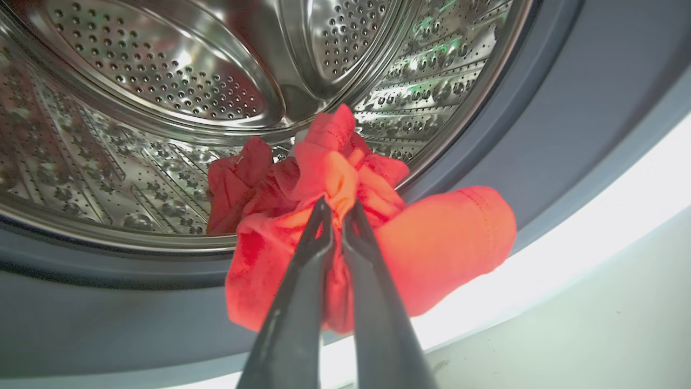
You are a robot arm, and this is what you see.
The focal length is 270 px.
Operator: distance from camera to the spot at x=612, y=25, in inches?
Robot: 4.5 inches
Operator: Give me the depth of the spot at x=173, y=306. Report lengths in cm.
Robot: 15.7 centimetres
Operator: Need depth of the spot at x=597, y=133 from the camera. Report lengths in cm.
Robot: 12.6 centimetres
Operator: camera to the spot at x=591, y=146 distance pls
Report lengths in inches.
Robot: 5.1 inches
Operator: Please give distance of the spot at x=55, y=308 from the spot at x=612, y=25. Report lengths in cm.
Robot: 28.9 centimetres
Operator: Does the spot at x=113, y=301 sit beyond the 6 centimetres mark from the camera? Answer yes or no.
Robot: yes
